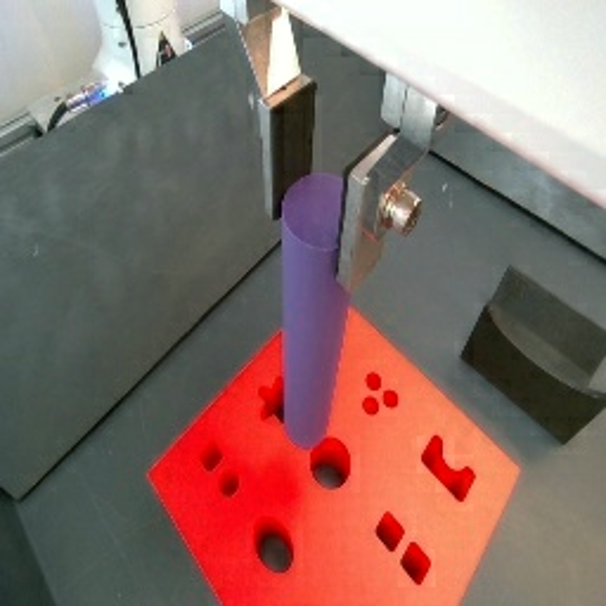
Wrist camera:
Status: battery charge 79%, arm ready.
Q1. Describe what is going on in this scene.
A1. A metal gripper is holding a purple cylinder upright above a bright red board with variously shaped holes. A dark block with a curved side rests on the grey surface to the right. Dark panels stand around the work area, and part of some white equipment shows at the top left.

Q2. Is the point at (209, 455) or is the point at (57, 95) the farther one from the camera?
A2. The point at (57, 95).

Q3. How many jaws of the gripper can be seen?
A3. Two gripper jaws can be seen.

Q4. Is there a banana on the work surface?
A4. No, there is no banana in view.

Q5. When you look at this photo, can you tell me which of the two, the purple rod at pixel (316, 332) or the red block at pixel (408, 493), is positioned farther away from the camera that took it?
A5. The red block.

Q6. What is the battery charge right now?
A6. 79%

